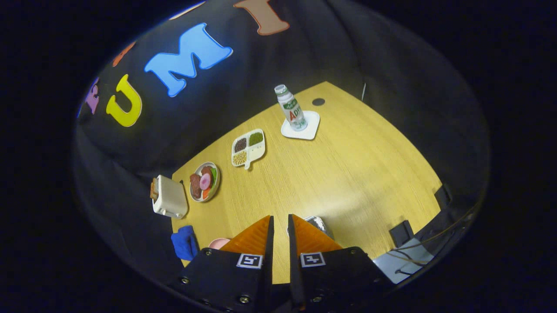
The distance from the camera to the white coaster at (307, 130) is 0.513 m.
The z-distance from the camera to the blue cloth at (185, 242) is 0.380 m.
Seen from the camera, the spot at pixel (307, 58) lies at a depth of 0.478 m.
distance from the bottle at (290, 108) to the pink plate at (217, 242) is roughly 0.574 m
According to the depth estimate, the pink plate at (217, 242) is 0.377 m from the camera.
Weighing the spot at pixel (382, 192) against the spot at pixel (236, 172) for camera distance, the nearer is the spot at pixel (382, 192).
